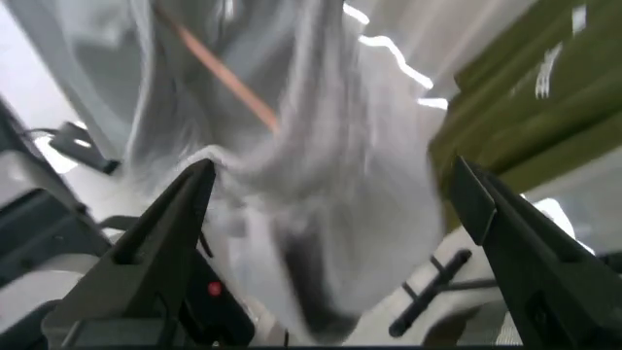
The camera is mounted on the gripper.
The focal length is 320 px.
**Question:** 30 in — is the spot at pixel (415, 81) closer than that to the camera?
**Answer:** nope

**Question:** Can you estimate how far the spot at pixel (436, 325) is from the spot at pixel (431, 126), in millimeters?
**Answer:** approx. 774 mm

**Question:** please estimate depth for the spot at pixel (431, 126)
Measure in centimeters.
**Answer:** approx. 133.3 cm

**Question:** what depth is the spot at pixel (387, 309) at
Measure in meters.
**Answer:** approx. 1.017 m

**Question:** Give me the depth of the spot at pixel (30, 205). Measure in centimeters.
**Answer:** approx. 29.8 cm

